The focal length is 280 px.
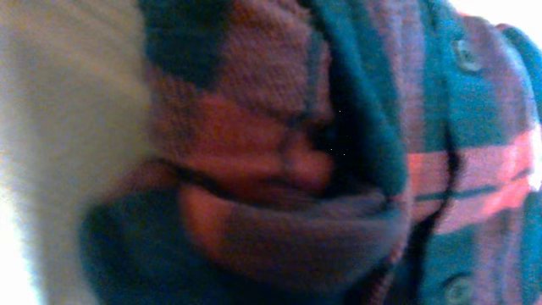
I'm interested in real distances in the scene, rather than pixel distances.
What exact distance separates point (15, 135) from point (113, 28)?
4.6cm

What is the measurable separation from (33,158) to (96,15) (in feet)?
0.166

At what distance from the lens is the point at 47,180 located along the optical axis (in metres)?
0.085

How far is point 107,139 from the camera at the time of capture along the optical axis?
9.2 cm

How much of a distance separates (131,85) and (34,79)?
2.7cm

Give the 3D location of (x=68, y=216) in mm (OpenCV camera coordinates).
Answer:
(-66, 20, 87)

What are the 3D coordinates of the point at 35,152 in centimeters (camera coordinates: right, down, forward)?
(-7.4, 0.0, 8.4)

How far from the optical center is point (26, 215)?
0.083m

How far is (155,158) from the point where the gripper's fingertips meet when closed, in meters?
0.052

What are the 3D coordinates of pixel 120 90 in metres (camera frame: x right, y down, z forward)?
(-0.053, -0.022, 0.095)

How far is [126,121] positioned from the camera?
0.312 ft

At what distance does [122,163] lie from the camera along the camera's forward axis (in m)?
0.094

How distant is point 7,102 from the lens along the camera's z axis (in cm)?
8.2

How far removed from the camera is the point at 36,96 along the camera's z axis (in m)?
0.085

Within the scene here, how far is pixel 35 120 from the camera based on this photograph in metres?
0.085

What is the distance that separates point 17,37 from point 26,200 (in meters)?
0.050

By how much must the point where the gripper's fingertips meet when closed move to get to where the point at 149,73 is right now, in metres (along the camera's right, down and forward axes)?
(-0.043, -0.062, 0.003)

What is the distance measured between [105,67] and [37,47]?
0.062 ft

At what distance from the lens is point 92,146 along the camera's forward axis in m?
0.091
